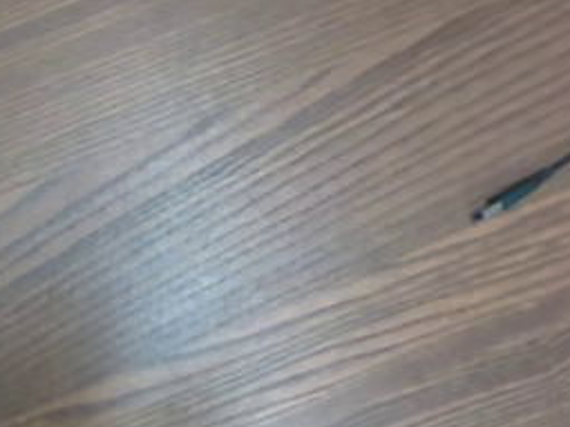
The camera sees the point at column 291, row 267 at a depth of 43.1 centimetres.
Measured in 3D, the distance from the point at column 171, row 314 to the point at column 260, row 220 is 7.5 centimetres.
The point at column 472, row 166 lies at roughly 46.5 centimetres from the camera.
